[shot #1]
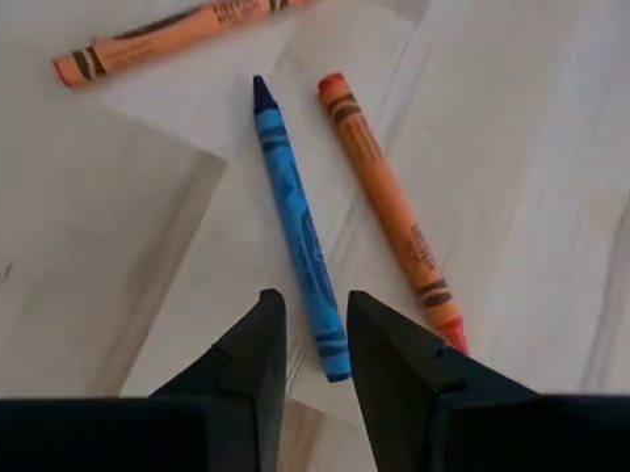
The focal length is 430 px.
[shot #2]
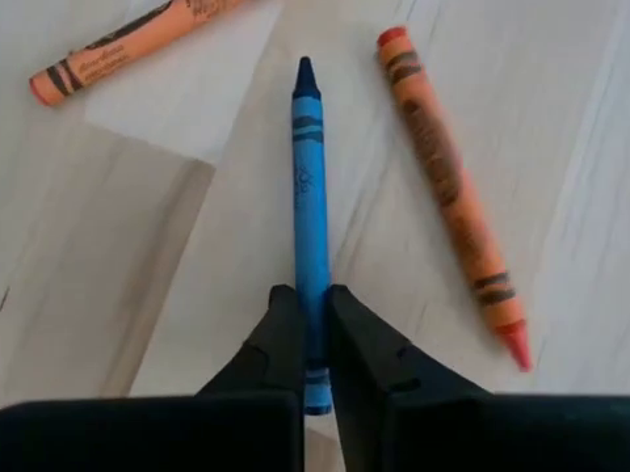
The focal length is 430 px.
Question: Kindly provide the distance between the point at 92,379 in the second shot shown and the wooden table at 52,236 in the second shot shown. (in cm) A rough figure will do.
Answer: 4

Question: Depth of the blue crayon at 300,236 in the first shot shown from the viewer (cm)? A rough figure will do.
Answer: 12

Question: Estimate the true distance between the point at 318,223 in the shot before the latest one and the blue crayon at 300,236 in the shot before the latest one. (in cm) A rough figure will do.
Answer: 1

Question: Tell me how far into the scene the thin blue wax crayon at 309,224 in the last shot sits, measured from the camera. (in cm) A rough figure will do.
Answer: 10

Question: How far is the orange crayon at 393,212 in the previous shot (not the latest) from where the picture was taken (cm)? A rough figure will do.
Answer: 13

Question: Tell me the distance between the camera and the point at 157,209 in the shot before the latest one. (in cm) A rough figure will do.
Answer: 12

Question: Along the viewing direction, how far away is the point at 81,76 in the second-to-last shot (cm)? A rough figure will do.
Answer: 12

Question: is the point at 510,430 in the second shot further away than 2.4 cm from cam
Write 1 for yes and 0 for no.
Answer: 1

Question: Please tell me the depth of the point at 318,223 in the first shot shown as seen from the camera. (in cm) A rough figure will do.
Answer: 13

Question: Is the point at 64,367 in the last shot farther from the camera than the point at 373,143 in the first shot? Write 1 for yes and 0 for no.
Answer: 0

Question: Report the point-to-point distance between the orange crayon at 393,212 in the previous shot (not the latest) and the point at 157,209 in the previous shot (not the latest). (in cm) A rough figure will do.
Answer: 7

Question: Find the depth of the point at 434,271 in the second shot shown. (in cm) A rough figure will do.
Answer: 11

